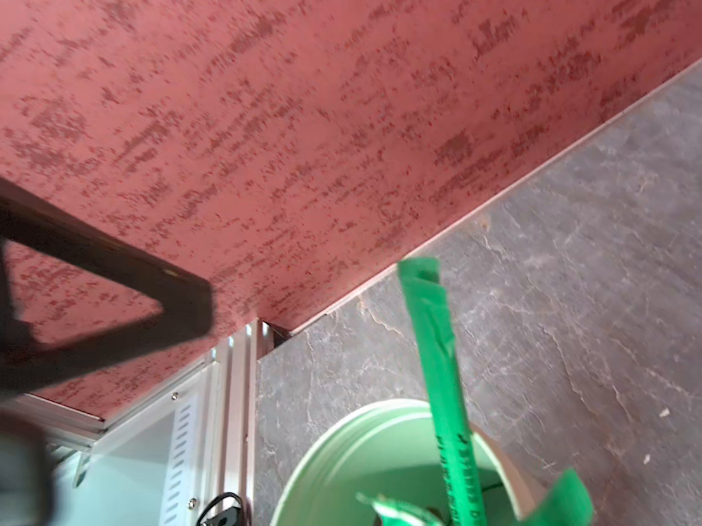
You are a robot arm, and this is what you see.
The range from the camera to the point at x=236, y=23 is 35.8 centimetres.
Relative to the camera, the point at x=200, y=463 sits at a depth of 46.8 centimetres.
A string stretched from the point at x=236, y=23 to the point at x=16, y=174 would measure 22.6 centimetres.
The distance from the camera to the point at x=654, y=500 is 21.2 centimetres.
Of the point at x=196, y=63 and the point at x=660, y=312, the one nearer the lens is the point at x=660, y=312.
